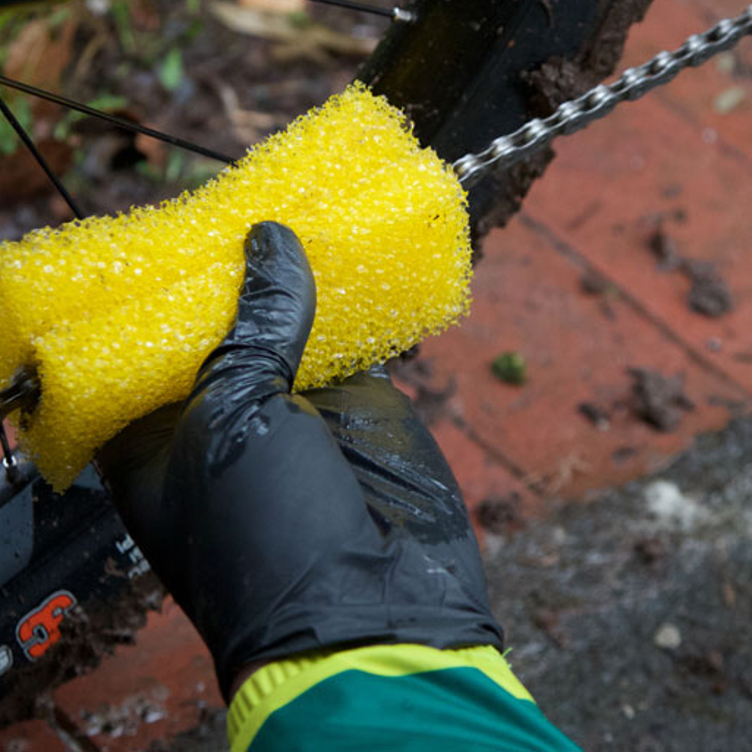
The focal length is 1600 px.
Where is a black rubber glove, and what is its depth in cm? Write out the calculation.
Pixel: (296, 496)
Opposite edges: (208, 359), (397, 641)
Span in pixels = √((397 - 208)² + (641 - 359)²) = 339 px
Real span ≈ 9.8 cm
Distance from the camera = focal length · real span / span in pixels = 1600 · 9.8 / 339 = 46.3 cm
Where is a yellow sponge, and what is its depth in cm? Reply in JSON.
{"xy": [191, 273], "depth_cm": 48.7}
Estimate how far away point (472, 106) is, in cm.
56.1
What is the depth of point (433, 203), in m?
0.494
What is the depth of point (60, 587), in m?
0.533
